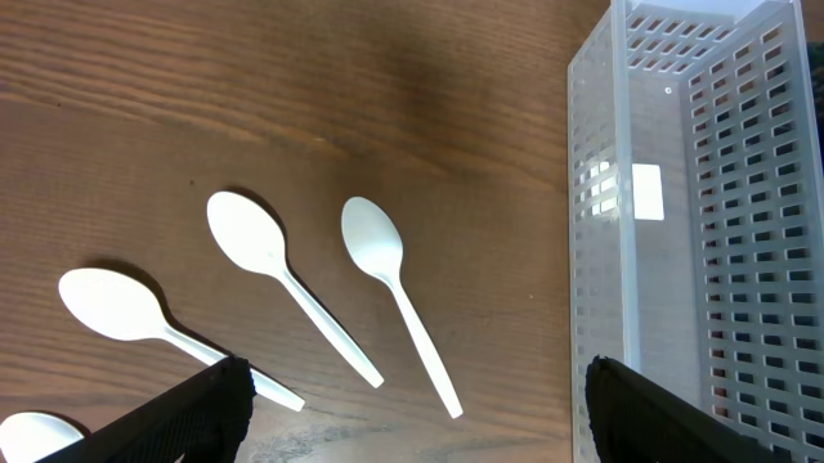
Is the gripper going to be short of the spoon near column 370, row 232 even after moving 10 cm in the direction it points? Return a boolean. true
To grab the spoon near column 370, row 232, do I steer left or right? left
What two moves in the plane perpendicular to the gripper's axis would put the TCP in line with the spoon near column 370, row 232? 3.1 cm left, 5.9 cm down
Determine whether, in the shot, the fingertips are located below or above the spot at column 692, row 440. above
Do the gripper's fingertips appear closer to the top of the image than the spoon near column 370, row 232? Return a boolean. false
